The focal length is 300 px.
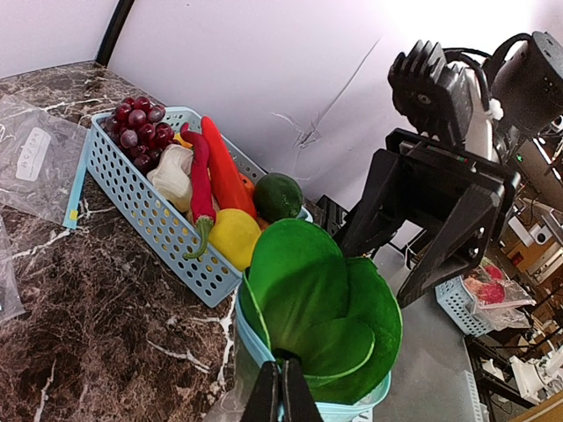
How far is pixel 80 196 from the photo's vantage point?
33.6 centimetres

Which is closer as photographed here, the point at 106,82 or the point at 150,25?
the point at 106,82

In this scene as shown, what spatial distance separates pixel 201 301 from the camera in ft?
1.118

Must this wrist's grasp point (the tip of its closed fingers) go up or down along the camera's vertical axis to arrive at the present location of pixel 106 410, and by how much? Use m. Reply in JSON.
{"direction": "down", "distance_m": 0.116}

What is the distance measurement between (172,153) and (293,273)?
0.238m

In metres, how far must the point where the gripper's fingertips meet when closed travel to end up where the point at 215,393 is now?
0.224

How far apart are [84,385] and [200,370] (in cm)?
11.9

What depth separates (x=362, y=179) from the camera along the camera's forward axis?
73.7cm

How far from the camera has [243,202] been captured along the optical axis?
38.6 cm

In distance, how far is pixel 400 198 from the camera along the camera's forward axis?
20.1 centimetres

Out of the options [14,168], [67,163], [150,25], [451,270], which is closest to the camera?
[451,270]

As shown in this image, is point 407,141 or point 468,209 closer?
point 468,209

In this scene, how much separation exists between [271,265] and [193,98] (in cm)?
67.6

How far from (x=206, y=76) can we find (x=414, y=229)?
67.9 centimetres

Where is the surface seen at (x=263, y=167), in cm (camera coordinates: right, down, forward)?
(-2.7, -11.5, 76.9)

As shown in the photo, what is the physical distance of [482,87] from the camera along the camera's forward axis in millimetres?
117

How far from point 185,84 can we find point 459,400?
0.962m

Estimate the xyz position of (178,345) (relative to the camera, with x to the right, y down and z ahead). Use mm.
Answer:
(-100, 138, 283)

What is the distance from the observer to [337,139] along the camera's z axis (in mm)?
701

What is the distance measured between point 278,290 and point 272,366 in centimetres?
6.4

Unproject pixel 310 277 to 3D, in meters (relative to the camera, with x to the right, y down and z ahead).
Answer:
(0.019, 0.034, 0.153)

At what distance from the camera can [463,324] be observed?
641mm

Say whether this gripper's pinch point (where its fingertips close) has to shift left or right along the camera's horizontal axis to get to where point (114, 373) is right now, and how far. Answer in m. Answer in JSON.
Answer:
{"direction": "left", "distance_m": 0.148}

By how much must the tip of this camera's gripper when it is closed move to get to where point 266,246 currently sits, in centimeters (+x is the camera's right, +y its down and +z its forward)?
(-0.6, -3.7, 5.5)

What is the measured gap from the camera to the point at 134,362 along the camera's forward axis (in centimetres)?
24.1

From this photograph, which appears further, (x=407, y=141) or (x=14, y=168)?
(x=14, y=168)

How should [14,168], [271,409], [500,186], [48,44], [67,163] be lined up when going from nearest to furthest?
[271,409]
[500,186]
[14,168]
[67,163]
[48,44]
